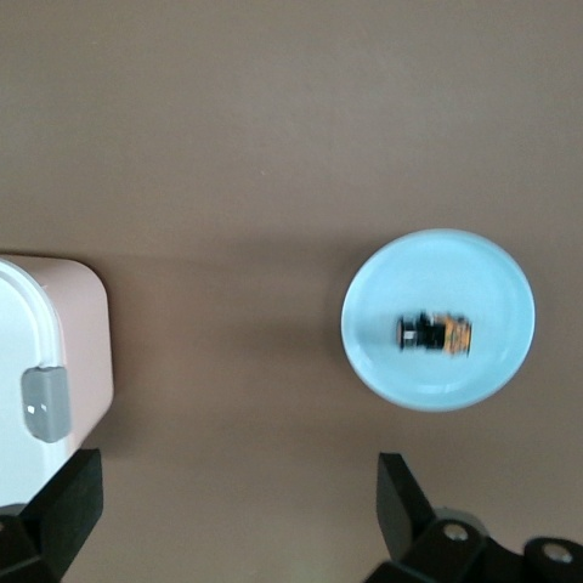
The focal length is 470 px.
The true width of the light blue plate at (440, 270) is 184 mm.
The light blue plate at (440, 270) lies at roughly 463 mm from the camera.
